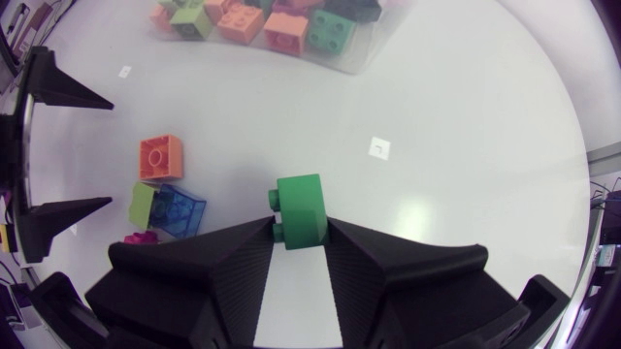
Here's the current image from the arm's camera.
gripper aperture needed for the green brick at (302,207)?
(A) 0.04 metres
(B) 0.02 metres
(B)
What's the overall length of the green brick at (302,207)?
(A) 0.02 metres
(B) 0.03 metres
(B)
